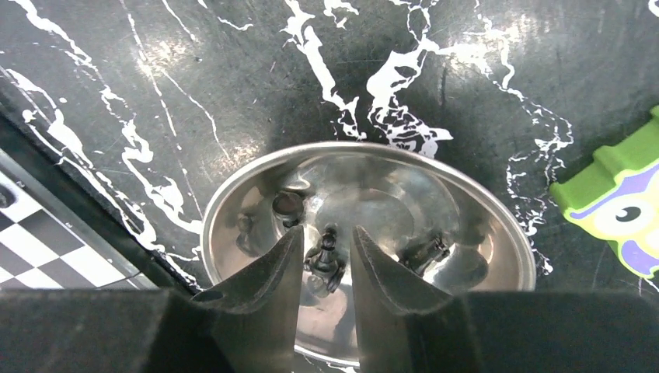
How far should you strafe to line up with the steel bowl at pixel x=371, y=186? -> Right 0.021 m
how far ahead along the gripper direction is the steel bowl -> Around 0.024 m
